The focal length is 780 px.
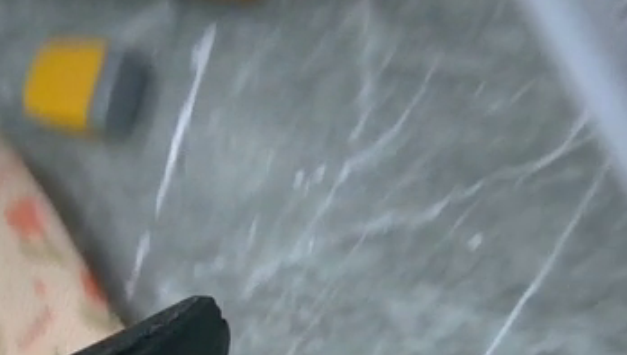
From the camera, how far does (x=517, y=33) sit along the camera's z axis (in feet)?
1.237

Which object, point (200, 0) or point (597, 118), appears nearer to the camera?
point (597, 118)

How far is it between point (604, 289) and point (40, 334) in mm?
251

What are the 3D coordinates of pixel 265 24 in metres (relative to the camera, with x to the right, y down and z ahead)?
(-0.022, -0.079, 0.425)

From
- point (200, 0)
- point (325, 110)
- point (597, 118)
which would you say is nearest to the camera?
point (597, 118)

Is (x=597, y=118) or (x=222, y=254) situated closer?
(x=597, y=118)

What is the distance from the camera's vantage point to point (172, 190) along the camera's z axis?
0.413 m

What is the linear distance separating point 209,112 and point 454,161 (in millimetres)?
131

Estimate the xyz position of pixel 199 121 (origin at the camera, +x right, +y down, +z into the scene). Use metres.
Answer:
(-0.055, -0.028, 0.420)

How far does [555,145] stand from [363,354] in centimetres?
13.1

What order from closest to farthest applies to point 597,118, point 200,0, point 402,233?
1. point 597,118
2. point 402,233
3. point 200,0

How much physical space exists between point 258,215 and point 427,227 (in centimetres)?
8.4

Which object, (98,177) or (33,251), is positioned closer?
(33,251)

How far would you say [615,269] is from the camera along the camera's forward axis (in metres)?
0.326

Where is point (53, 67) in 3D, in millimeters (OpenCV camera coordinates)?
(-127, -55, 434)

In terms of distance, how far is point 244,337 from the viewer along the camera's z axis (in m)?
0.376

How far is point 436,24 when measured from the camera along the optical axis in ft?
1.289

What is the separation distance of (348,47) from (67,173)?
158 mm

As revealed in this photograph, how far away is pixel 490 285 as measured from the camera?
343 millimetres

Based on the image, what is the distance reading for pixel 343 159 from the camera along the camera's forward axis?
38.7cm

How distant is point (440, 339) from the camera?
0.343 meters

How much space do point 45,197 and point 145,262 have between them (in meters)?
0.054

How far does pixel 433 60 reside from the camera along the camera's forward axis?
1.271ft
